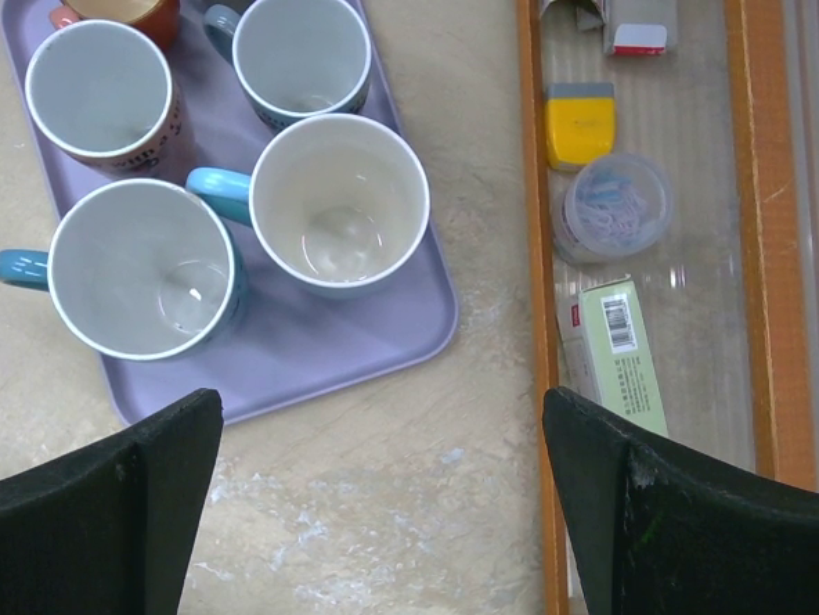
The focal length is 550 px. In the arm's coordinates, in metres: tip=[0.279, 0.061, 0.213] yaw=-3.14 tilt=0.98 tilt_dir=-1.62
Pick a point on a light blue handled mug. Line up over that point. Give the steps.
Light blue handled mug: pixel (300, 54)
Spot straight below the gripper: (360, 391)
Offset right in the image ≈ -0.036 m
Offset up in the image ≈ 0.190 m
Image right, in the arm's axes = (cos(yaw), sin(yaw)) = (cos(-3.14), sin(-3.14)) = (-1.000, -0.002)
Image up, in the arm's axes = (-sin(yaw), cos(yaw)) = (0.002, -1.000)
Move = offset right * image right + offset up * image up = -0.036 * (-1.000, -0.002) + 0.190 * (0.002, -1.000) = (0.036, -0.190) m
Target = tip + move = (0.279, 0.061) + (0.036, -0.190) = (0.315, -0.129) m
Length of the move = sqrt(0.036^2 + (-0.190)^2) = 0.193 m
Lined up already (within 0.02 m)? 0.193 >= 0.02, so no
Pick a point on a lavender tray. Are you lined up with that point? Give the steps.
Lavender tray: pixel (300, 346)
Spot straight below the gripper: (360, 391)
Offset right in the image ≈ -0.038 m
Offset up in the image ≈ 0.028 m
Image right, in the arm's axes = (cos(yaw), sin(yaw)) = (cos(-3.14), sin(-3.14)) = (-1.000, -0.002)
Image up, in the arm's axes = (-sin(yaw), cos(yaw)) = (0.002, -1.000)
Move = offset right * image right + offset up * image up = -0.038 * (-1.000, -0.002) + 0.028 * (0.002, -1.000) = (0.038, -0.028) m
Target = tip + move = (0.279, 0.061) + (0.038, -0.028) = (0.317, 0.033) m
Length of the move = sqrt(0.038^2 + (-0.028)^2) = 0.047 m
Lined up (within 0.02 m)? 0.047 >= 0.02, so no
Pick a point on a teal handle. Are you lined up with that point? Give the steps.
Teal handle: pixel (14, 266)
Spot straight below the gripper: (360, 391)
Offset right in the image ≈ -0.163 m
Offset up in the image ≈ 0.059 m
Image right, in the arm's axes = (cos(yaw), sin(yaw)) = (cos(-3.14), sin(-3.14)) = (-1.000, -0.002)
Image up, in the arm's axes = (-sin(yaw), cos(yaw)) = (0.002, -1.000)
Move = offset right * image right + offset up * image up = -0.163 * (-1.000, -0.002) + 0.059 * (0.002, -1.000) = (0.163, -0.059) m
Target = tip + move = (0.279, 0.061) + (0.163, -0.059) = (0.442, 0.002) m
Length of the move = sqrt(0.163^2 + (-0.059)^2) = 0.173 m
Lined up (within 0.02 m)? 0.173 >= 0.02, so no
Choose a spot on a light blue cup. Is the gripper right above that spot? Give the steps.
Light blue cup: pixel (335, 197)
Spot straight below the gripper: (360, 391)
Offset right in the image ≈ -0.016 m
Offset up in the image ≈ 0.116 m
Image right, in the arm's axes = (cos(yaw), sin(yaw)) = (cos(-3.14), sin(-3.14)) = (-1.000, -0.002)
Image up, in the arm's axes = (-sin(yaw), cos(yaw)) = (0.002, -1.000)
Move = offset right * image right + offset up * image up = -0.016 * (-1.000, -0.002) + 0.116 * (0.002, -1.000) = (0.016, -0.116) m
Target = tip + move = (0.279, 0.061) + (0.016, -0.116) = (0.295, -0.055) m
Length of the move = sqrt(0.016^2 + (-0.116)^2) = 0.117 m
Lined up (within 0.02 m)? 0.117 >= 0.02, so no
